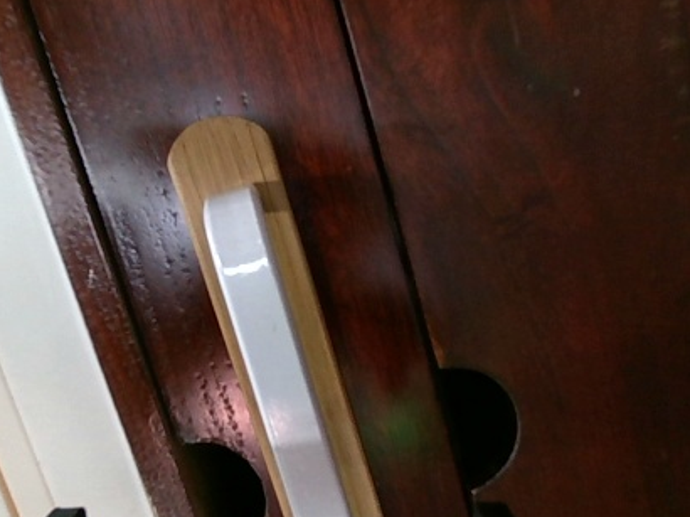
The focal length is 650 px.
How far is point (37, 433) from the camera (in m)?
0.20
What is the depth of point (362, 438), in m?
0.20
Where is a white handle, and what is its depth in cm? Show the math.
Location: (236, 229)
Opposite edges: (269, 440), (322, 425)
Size in pixels = sqrt((322 - 269)**2 + (440 - 425)**2) = 55 px
Real size ~ 1.4 cm
Distance from the camera = focal length * real size / size in pixels = 650 * 1.4 / 55 = 16.5 cm
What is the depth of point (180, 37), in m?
0.18
